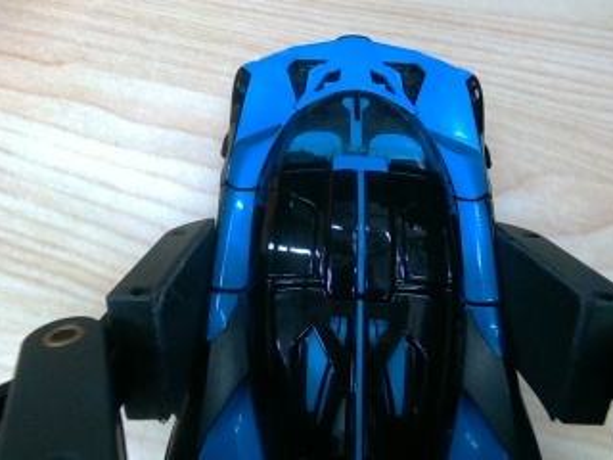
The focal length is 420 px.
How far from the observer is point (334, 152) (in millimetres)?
83

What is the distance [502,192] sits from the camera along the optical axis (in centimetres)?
14.5

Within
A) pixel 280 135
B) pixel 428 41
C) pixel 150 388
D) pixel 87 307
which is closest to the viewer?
pixel 150 388

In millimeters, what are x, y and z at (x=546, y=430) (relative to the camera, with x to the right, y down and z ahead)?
(64, 53, 110)

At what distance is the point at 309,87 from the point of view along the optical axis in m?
0.099

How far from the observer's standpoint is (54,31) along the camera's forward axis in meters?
0.173

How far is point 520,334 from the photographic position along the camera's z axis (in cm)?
7.5

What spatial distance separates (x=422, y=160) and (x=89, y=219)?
11.3 centimetres

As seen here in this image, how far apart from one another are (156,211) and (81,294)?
0.035 metres

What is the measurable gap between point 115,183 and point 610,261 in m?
0.169

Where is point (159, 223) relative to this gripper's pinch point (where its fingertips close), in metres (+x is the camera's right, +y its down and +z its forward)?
(-0.058, -0.009, 0.028)

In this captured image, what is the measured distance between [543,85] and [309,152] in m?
0.128

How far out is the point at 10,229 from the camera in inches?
5.49

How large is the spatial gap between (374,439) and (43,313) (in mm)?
113

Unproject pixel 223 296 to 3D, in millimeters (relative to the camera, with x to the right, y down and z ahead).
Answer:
(-15, 12, 74)

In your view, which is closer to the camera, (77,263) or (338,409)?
(338,409)

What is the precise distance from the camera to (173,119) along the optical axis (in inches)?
6.15

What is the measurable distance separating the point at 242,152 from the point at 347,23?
0.118m

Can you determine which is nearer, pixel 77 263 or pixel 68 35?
pixel 77 263

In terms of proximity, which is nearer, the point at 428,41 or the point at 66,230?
the point at 66,230

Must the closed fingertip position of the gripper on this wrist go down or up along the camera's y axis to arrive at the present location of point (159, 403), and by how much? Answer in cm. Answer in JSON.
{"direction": "down", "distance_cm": 2.0}

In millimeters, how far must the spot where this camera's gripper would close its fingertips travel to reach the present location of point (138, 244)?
69

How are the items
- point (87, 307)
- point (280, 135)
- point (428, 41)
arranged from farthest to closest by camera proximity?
point (428, 41), point (87, 307), point (280, 135)

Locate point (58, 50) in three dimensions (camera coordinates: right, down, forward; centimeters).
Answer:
(-10.2, -7.3, 16.9)

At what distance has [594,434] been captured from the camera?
4.34 inches

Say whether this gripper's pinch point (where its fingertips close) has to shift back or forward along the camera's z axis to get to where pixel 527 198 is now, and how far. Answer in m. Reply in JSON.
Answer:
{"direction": "forward", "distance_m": 0.032}

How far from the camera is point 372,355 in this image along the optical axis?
6.6 cm
